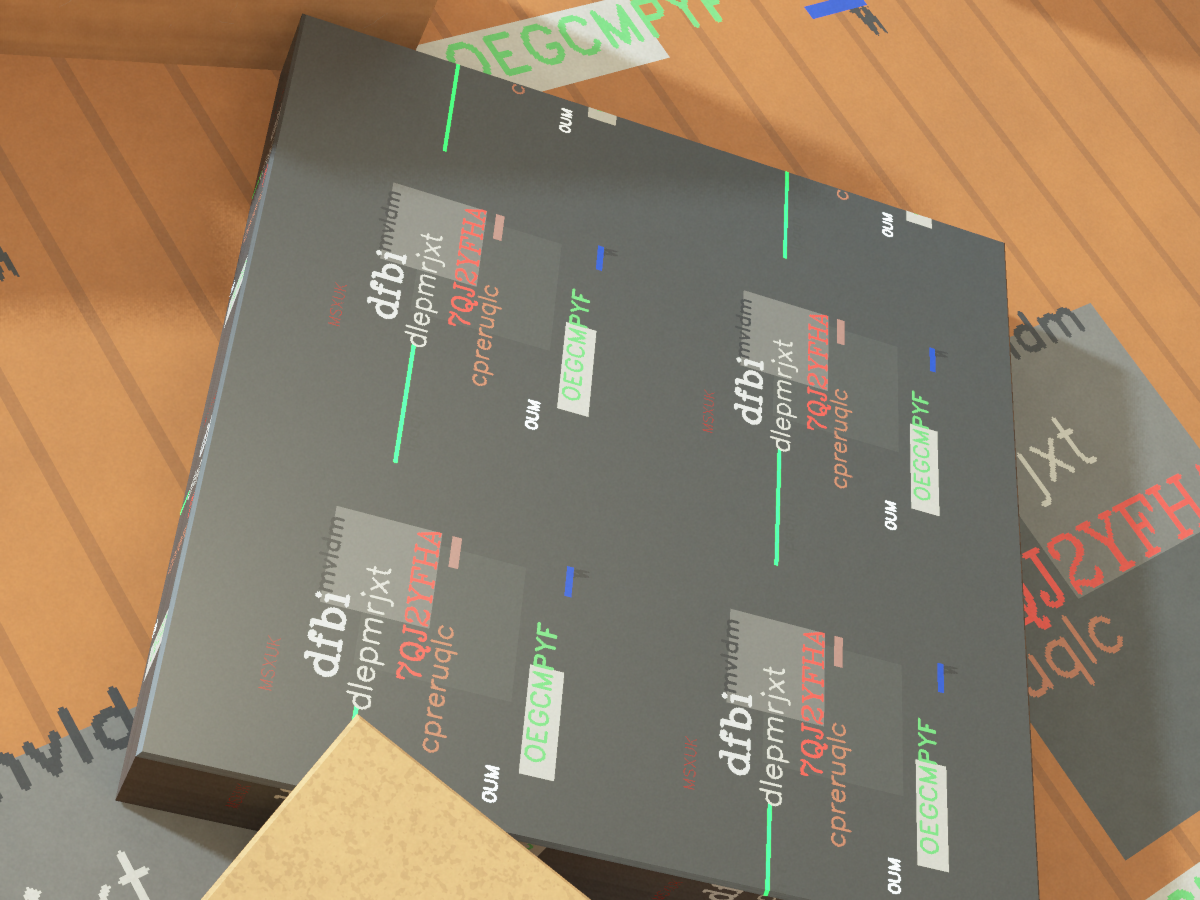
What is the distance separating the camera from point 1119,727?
43.5 centimetres

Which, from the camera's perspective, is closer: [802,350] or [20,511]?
[20,511]

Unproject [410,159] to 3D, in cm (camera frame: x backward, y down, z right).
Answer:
(-41.4, -6.1, -4.0)

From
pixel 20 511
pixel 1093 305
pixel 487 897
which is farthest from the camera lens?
pixel 1093 305

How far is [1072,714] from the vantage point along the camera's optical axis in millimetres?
432

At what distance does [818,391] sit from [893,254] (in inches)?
1.91

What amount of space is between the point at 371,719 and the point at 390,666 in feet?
0.036

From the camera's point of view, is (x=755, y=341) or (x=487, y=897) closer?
(x=487, y=897)

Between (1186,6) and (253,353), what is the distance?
33.6 cm

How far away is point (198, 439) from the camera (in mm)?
382

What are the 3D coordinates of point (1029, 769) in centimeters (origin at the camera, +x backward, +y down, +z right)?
(-39.2, 6.3, 8.5)

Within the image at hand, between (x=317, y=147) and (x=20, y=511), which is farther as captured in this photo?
(x=317, y=147)

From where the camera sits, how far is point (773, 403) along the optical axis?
41.7cm

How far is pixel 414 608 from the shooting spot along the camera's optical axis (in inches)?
14.17

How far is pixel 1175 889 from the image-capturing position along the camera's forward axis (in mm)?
418

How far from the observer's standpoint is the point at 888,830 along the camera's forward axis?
0.373m

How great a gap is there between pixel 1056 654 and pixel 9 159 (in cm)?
24.7

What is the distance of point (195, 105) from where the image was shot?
429mm

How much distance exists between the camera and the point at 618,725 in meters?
0.363

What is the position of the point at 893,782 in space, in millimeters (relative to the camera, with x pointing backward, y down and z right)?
(-379, 64, 56)

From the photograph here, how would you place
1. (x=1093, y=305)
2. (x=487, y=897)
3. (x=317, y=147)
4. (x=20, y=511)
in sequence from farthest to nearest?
1. (x=1093, y=305)
2. (x=317, y=147)
3. (x=20, y=511)
4. (x=487, y=897)

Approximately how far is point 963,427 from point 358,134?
145 millimetres

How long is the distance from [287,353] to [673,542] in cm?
8.3
